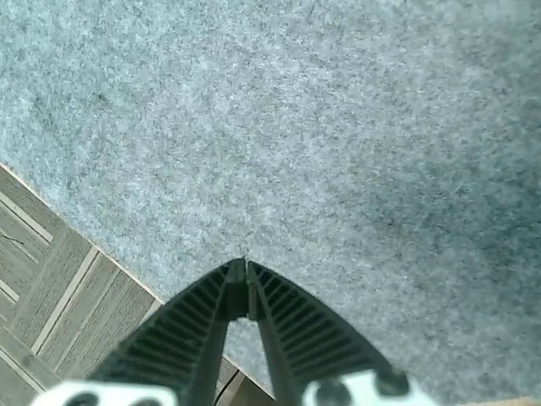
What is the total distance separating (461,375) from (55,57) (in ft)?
0.924

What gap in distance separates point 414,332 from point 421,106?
0.112 meters

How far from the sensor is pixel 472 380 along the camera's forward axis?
18.6 cm

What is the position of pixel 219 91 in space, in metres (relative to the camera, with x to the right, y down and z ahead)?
(-0.026, -0.060, 0.204)

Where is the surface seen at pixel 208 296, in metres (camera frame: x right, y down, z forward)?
(-0.017, 0.026, 0.109)

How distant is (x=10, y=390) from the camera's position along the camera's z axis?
3.766ft

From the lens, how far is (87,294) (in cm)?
102.9

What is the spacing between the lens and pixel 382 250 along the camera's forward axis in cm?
19.3

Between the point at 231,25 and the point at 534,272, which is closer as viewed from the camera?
the point at 534,272

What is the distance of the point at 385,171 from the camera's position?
188mm

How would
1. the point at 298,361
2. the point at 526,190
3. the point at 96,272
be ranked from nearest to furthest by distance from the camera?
the point at 298,361 → the point at 526,190 → the point at 96,272

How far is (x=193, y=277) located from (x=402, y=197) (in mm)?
123

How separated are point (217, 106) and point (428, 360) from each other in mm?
170

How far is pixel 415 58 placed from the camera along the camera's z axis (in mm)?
178

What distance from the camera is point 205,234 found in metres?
0.216

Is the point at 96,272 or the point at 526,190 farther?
the point at 96,272

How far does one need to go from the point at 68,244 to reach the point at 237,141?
0.977 meters

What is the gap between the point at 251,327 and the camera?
8.54 inches

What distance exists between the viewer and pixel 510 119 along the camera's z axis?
0.562 feet

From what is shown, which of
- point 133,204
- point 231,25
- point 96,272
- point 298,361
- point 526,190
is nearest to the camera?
point 298,361

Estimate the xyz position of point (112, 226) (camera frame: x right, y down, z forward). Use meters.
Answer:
(-0.094, 0.013, 0.231)

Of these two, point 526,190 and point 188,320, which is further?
point 526,190

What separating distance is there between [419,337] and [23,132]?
258 mm
